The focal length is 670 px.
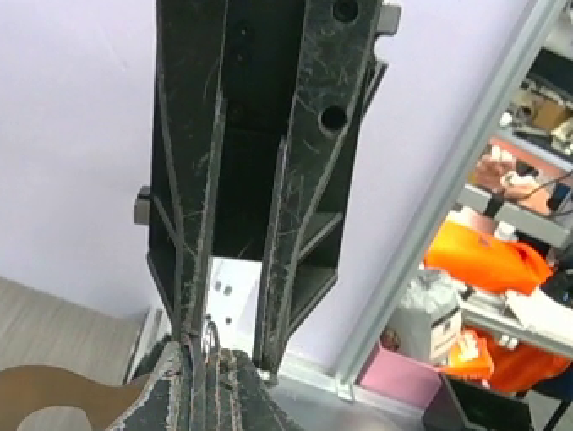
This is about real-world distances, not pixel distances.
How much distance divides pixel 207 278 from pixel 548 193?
0.911 meters

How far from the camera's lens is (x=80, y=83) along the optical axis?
31.70 inches

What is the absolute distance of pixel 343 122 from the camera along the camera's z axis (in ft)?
0.664

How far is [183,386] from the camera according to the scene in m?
0.113

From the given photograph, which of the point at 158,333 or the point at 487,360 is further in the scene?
the point at 487,360

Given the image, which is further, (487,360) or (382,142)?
(487,360)

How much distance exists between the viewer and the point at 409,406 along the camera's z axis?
3.137 ft

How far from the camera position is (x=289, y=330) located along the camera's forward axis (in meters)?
0.203

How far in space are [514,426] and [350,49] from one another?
0.869 m

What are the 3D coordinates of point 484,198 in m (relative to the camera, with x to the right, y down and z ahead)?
(0.277, -0.022, 0.974)

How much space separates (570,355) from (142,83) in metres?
1.093

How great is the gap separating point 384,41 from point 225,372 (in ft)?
2.399

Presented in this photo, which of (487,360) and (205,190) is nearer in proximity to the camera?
(205,190)

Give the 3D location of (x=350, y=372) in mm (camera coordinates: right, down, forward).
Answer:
(92, 227, 951)

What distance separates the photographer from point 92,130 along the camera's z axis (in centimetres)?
82.4

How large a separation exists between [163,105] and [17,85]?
67.9cm

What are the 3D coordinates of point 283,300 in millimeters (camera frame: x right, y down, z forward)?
(-1, 23, 181)

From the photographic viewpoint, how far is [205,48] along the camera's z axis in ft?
0.657

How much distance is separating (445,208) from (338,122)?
0.693 m

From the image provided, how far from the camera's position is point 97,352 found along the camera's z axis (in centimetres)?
78.0

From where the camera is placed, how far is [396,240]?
0.898 metres

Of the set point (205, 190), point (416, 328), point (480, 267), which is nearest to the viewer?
point (205, 190)

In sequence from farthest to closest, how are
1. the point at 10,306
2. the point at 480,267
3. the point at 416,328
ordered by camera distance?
the point at 480,267, the point at 416,328, the point at 10,306
